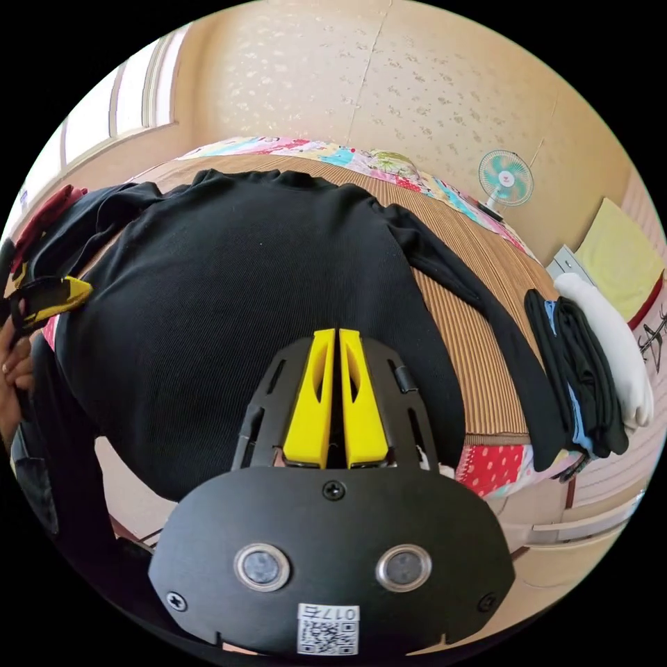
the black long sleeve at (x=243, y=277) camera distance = 17.7 centimetres
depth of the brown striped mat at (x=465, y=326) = 22.0 centimetres
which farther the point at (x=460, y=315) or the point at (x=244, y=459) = the point at (x=460, y=315)
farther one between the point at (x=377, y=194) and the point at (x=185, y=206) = the point at (x=377, y=194)
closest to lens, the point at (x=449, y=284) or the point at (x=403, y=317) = the point at (x=403, y=317)
